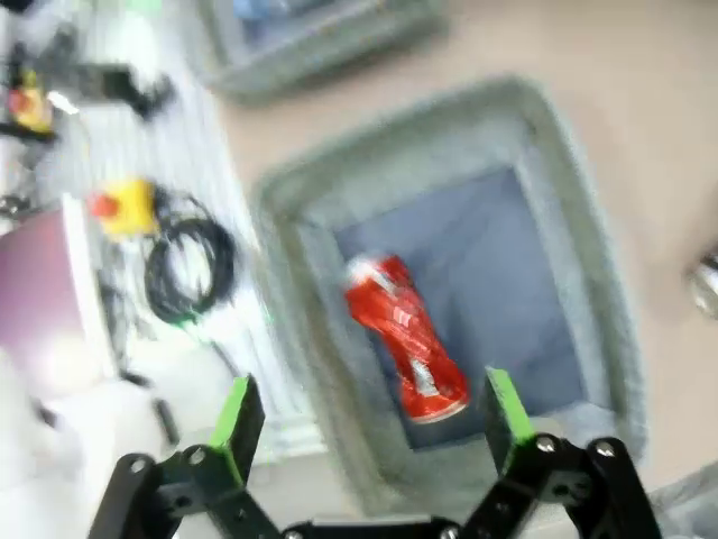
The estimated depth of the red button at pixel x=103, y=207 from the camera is 50.3 cm.
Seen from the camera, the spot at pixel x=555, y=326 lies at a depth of 29.8 cm.
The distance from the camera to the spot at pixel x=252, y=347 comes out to 52.7 cm.
